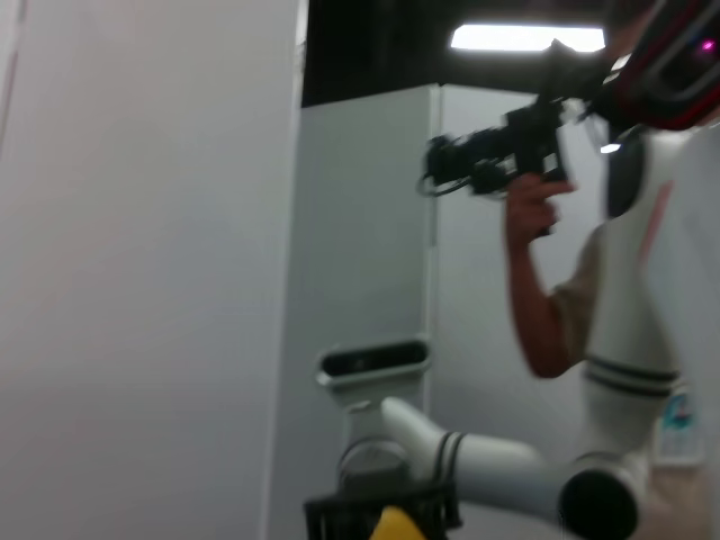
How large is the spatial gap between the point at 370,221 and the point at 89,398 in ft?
3.053

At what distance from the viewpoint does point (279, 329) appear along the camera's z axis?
0.953m

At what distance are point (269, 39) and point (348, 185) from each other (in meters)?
0.729

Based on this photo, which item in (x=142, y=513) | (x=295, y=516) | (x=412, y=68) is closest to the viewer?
(x=142, y=513)

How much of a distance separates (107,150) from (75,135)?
0.159 ft

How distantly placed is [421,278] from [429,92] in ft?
1.602

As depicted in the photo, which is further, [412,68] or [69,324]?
[412,68]

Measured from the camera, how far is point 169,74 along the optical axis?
1.009 meters

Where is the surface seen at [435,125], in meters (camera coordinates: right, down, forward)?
(0.210, -0.372, 1.725)

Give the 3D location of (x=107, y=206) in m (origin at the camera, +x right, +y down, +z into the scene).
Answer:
(-0.339, -0.093, 0.956)

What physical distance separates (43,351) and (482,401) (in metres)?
0.952

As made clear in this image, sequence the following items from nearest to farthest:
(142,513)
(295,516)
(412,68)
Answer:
1. (142,513)
2. (295,516)
3. (412,68)

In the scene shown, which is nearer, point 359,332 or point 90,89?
point 90,89

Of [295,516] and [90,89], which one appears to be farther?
[295,516]

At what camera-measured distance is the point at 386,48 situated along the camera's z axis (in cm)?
399.5

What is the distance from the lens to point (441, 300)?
1607 millimetres

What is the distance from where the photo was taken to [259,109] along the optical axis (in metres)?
1.011

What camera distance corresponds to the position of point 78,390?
904mm

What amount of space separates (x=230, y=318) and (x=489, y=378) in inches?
30.90

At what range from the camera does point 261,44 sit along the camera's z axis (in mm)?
1027

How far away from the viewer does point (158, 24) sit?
3.354ft

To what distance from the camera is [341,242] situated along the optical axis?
1.702 metres

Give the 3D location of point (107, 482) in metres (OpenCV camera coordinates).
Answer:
(-0.314, 0.268, 0.886)
